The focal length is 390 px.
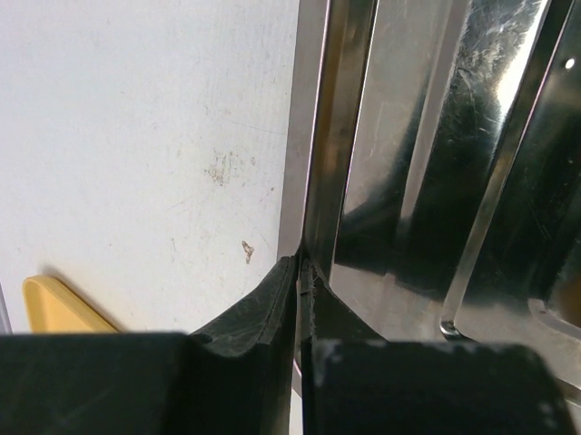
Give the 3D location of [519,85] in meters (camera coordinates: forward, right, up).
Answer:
(0.097, 0.059, 0.034)

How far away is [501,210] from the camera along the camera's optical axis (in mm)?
110

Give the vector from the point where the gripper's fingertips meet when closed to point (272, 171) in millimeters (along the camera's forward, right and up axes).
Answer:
(7, -11, 37)

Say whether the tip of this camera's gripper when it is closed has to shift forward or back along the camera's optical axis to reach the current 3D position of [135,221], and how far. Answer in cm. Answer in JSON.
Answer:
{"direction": "forward", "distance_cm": 7.7}

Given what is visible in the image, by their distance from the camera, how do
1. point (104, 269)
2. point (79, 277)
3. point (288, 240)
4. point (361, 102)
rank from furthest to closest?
point (79, 277) > point (104, 269) > point (288, 240) > point (361, 102)

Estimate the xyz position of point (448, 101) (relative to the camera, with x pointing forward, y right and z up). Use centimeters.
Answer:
(10.9, 4.5, 3.3)

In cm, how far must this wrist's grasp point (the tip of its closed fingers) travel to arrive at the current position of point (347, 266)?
1.8

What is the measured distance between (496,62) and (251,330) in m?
0.09

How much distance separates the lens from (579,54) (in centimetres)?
8.8

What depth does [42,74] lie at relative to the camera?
0.745 feet

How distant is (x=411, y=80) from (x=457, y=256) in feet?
0.19

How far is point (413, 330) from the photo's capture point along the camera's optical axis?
5.75 inches

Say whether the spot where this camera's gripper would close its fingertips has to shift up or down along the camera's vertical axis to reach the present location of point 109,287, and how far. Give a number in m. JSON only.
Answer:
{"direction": "down", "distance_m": 0.030}

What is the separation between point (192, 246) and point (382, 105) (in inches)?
4.93

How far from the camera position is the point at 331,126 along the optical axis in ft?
0.44

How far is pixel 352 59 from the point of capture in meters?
0.12

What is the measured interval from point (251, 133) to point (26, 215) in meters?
0.25

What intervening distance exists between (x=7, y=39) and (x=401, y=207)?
0.808 ft

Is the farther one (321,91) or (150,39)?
(150,39)

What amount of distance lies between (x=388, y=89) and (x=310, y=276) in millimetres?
62

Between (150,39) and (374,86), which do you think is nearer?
(374,86)

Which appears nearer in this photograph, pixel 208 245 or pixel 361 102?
pixel 361 102

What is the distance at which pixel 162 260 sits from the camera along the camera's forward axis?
8.85 inches

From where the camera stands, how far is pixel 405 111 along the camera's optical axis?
117mm

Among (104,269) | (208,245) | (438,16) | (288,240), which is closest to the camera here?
(438,16)

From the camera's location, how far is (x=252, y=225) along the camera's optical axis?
0.569 feet

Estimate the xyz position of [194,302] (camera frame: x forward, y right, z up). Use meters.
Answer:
(0.222, -0.053, -0.047)
